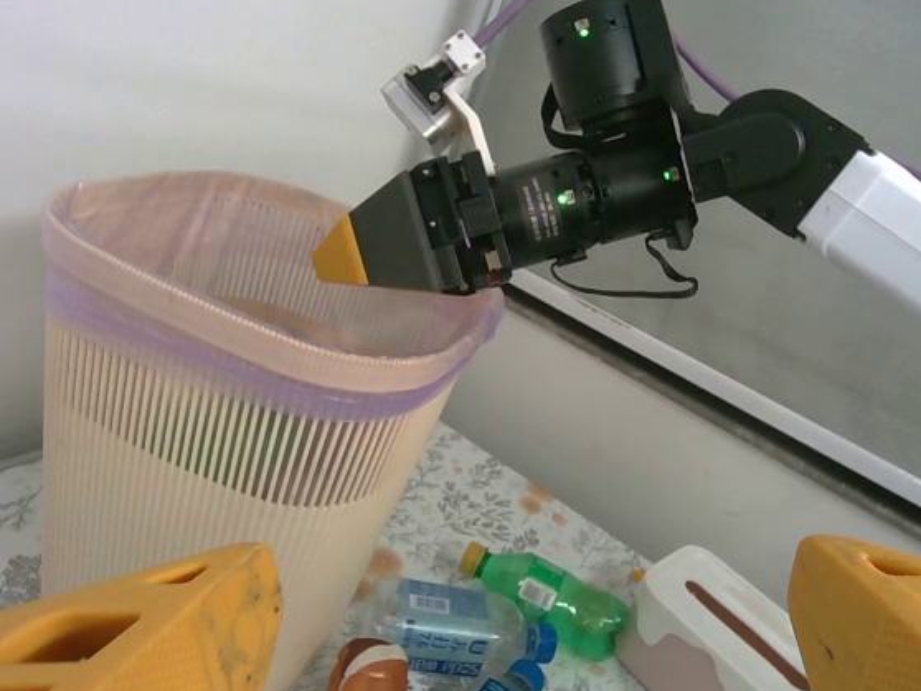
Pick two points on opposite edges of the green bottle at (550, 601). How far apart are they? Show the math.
Actual size ~ 15.6 cm
Edge pixels: (464, 557), (616, 636)
Apparent size = sqrt((616 - 464)**2 + (636 - 557)**2) = 171 px
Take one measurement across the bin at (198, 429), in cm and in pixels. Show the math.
Actual size ~ 22.0 cm
Edge pixels: (45, 320), (393, 507)
Apparent size = sqrt((393 - 45)**2 + (507 - 320)**2) = 395 px
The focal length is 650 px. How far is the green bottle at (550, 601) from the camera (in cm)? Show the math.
Distance = focal length * actual size / apparent size = 650 * 15.6 / 171 = 59.3 cm
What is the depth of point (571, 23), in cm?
32.5
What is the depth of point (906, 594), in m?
0.071
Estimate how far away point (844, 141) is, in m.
0.313
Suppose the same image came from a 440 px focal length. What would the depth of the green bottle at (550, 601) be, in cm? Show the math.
Distance = focal length * actual size / apparent size = 440 * 15.6 / 171 = 40.1 cm
